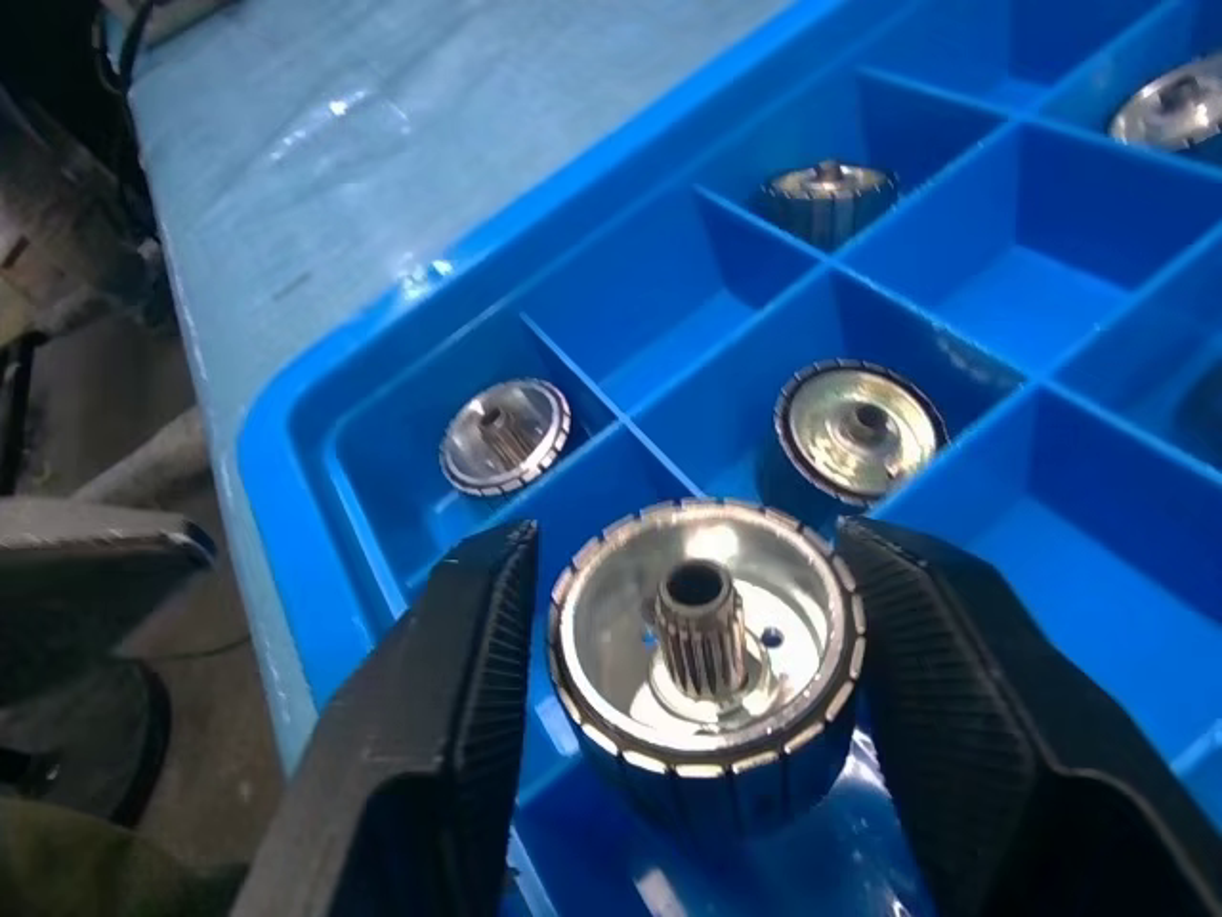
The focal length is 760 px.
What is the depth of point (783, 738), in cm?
8.2
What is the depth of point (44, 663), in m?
0.094
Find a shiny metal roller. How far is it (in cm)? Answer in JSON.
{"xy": [707, 635], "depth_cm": 8.5}
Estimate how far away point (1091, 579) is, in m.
0.147
